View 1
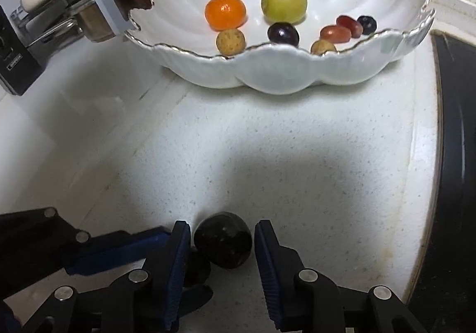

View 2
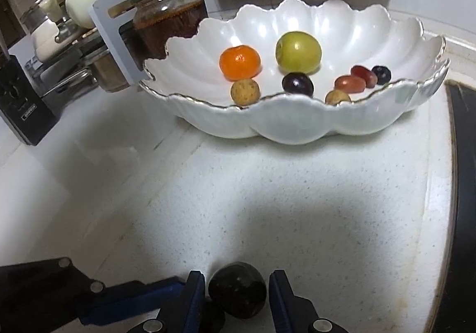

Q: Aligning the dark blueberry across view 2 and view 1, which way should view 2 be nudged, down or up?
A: up
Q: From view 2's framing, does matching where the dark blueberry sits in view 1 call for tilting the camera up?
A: no
